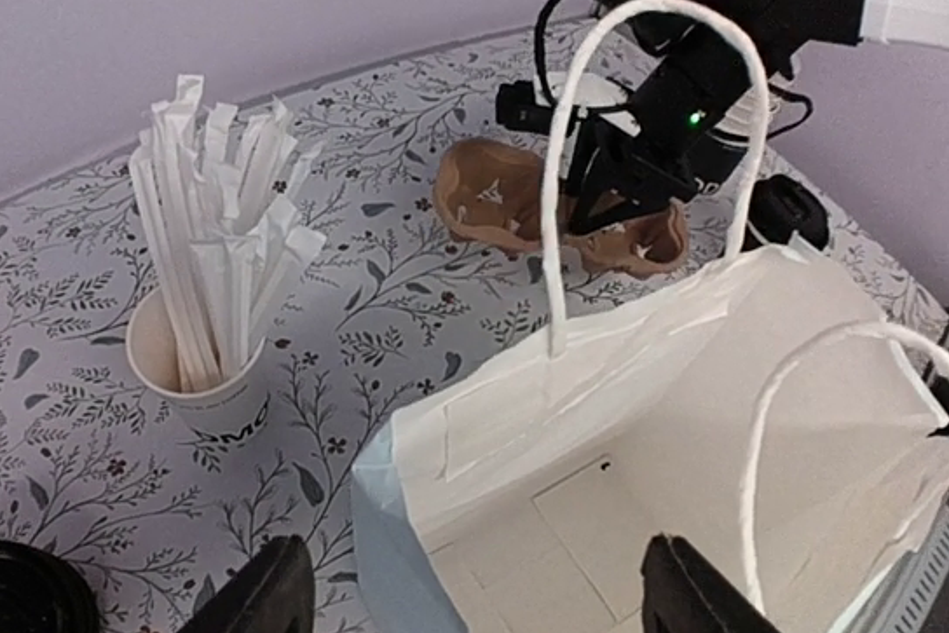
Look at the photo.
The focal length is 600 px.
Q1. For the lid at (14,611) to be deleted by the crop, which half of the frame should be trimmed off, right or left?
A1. Left

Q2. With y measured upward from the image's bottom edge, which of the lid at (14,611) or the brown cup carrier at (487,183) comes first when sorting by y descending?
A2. The brown cup carrier

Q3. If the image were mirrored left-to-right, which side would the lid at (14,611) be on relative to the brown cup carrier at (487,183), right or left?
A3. Right

